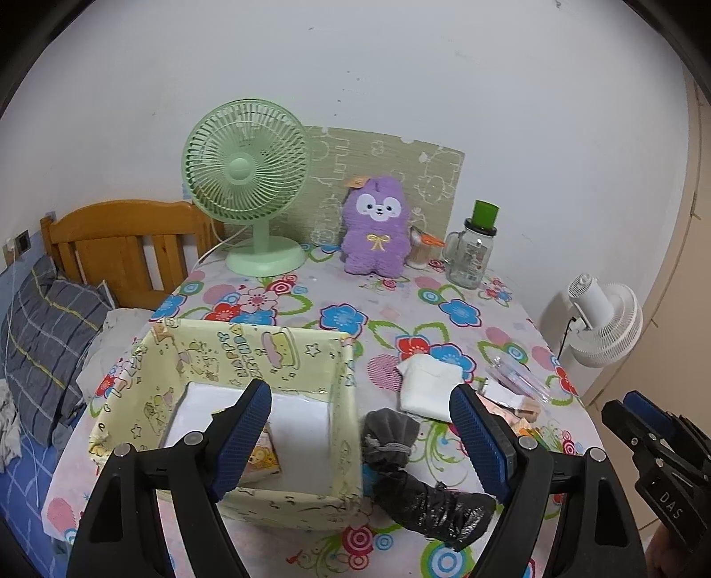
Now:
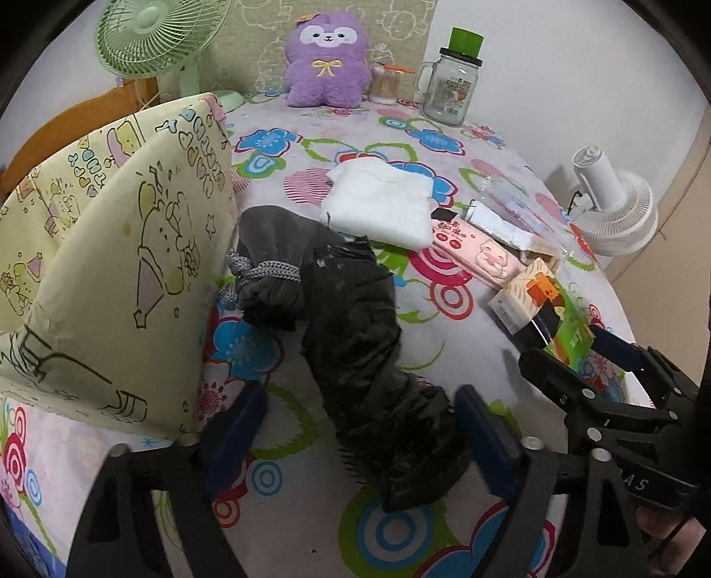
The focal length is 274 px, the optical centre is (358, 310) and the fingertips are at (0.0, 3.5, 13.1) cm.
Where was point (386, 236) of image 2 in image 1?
[437, 416]
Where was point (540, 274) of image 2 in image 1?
[522, 428]
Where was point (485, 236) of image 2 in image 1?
[492, 404]
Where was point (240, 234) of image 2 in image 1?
[368, 424]
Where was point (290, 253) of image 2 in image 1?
[399, 437]
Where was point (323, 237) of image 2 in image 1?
[410, 425]
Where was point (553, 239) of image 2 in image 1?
[537, 396]
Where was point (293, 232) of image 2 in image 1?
[398, 425]
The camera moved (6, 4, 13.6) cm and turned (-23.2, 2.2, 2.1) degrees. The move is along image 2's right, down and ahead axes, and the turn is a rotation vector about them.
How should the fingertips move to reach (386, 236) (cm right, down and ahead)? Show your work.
Match in image 1: (437, 416)
Lens distortion: too large to triangulate
Depth ≈ 16.2 cm
Right of the camera = (x - centre x) × depth / focal length = (386 - 358) × 16.2 / 274 = 1.7 cm
Down from the camera = (y - centre y) × depth / focal length = (236 - 310) × 16.2 / 274 = -4.4 cm
Offset = (right, down, depth) - fingertips = (1.7, -4.4, 16.2) - (0.0, 3.5, 13.1) = (1.7, -7.9, 3.1) cm
Between the fingers? no
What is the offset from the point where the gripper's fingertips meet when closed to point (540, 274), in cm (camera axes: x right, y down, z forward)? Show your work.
Match in image 1: (522, 428)
Lens distortion: too large to triangulate
Depth ≈ 14.3 cm
Right of the camera ≈ 11.4 cm
Down from the camera ≈ -2.3 cm
Offset = (right, down, depth) - fingertips = (11.4, -2.3, 14.3) - (0.0, 3.5, 13.1) = (11.4, -5.8, 1.2) cm
Between the fingers? no
